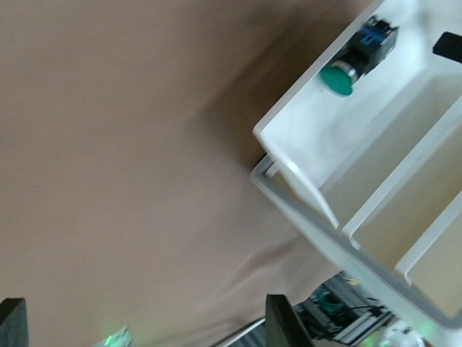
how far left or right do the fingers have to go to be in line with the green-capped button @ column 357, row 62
0.18 metres to the right
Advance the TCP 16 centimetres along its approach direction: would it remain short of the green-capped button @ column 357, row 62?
Yes
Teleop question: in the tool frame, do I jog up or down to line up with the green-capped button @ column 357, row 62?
Up
